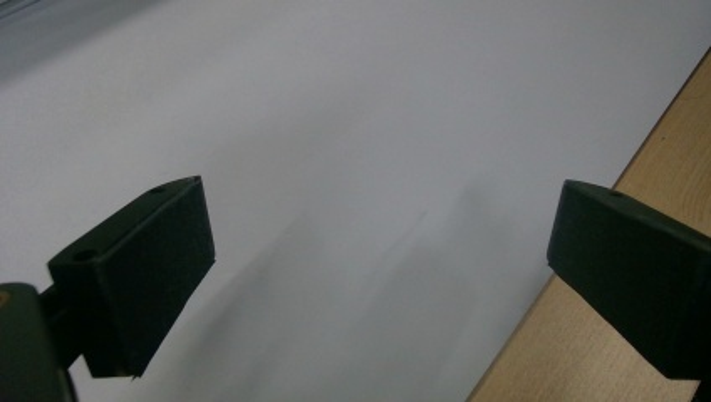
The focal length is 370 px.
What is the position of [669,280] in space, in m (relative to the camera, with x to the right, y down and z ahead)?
(0.057, 0.014, 0.065)

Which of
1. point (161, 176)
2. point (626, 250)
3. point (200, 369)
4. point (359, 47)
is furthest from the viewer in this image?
point (359, 47)

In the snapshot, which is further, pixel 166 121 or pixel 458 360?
pixel 166 121

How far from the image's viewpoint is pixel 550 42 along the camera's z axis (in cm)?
17.7

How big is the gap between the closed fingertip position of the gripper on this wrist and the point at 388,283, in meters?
0.027

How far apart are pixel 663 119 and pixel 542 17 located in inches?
2.95

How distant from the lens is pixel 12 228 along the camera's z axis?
12.4cm

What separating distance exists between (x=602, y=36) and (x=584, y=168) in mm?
84

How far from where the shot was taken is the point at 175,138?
143mm

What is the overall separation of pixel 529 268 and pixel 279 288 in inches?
3.36

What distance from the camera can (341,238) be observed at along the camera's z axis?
0.418ft

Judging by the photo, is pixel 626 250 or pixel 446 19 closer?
pixel 626 250

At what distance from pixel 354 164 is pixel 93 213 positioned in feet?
0.312

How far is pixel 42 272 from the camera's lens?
0.117 meters

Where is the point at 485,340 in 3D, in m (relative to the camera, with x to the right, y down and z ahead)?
(0.041, 0.044, 0.114)

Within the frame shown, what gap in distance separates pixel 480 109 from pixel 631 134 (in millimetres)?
65

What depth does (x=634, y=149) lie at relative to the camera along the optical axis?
5.93 inches

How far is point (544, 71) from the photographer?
0.552ft

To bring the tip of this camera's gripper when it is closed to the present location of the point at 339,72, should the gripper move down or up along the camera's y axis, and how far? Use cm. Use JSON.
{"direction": "up", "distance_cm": 5.9}

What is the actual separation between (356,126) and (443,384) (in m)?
0.098

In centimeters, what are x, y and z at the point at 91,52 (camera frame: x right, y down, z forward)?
(-11.8, -6.6, 16.1)

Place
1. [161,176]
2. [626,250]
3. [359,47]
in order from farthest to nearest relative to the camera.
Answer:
1. [359,47]
2. [161,176]
3. [626,250]

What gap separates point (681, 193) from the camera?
0.144m

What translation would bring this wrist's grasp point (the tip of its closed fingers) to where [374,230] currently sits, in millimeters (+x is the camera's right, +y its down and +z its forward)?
(-3, 8, 18)

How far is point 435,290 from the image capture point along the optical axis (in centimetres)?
12.1

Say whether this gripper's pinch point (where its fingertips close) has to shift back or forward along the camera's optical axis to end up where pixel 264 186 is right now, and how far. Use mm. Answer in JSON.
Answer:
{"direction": "forward", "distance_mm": 24}
